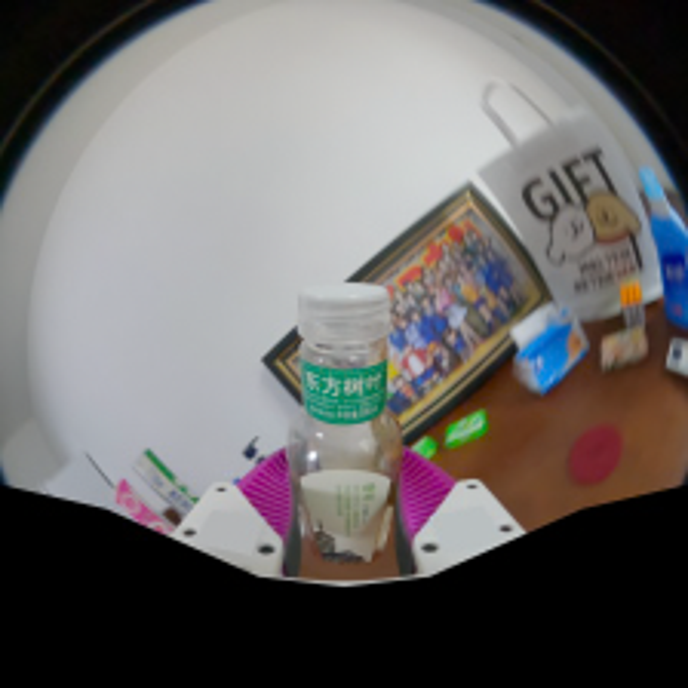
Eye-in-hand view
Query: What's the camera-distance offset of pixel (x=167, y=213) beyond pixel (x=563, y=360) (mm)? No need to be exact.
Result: ~198mm.
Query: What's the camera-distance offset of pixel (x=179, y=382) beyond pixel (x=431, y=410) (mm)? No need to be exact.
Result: ~98mm.
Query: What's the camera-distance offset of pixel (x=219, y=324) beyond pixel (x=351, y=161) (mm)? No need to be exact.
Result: ~88mm.
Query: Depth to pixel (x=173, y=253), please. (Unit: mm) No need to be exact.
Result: ~553mm.
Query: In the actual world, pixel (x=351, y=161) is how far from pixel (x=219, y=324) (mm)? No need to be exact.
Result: ~487mm.
